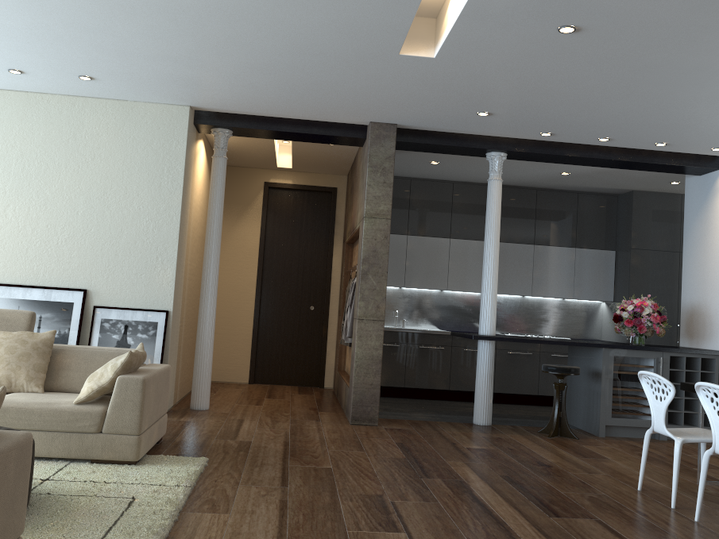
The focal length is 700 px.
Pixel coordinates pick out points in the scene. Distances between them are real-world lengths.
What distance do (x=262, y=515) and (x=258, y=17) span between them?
3.11 metres

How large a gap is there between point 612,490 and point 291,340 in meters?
5.69

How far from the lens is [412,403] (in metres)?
8.76

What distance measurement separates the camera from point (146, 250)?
6.76 metres

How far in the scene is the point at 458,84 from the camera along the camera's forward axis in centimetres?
573

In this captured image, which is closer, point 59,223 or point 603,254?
point 59,223

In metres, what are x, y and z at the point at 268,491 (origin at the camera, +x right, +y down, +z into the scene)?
(-0.54, 1.32, 4.20)

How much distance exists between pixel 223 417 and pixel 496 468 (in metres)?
2.74

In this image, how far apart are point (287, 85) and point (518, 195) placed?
4840 millimetres

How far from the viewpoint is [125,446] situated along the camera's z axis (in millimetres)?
4524

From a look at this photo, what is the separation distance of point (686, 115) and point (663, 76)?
3.58ft

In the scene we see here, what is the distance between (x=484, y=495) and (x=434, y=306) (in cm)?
570

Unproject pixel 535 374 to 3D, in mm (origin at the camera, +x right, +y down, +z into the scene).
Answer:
(2335, 1388, 9372)

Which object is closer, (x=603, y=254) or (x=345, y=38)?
(x=345, y=38)

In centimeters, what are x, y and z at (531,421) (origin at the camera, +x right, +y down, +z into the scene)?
(192, 170, 788)

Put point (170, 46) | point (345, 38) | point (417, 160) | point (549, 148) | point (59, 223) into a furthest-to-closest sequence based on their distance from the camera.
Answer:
point (417, 160), point (549, 148), point (59, 223), point (170, 46), point (345, 38)

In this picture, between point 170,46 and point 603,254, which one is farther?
point 603,254

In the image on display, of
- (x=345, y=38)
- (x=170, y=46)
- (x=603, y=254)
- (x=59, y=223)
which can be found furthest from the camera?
(x=603, y=254)

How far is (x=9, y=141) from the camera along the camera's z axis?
6.69 metres

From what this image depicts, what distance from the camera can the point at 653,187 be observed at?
9.42 m

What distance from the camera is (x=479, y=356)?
7.48 m

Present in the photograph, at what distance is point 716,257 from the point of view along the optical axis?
7.65 meters

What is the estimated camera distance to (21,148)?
6695mm
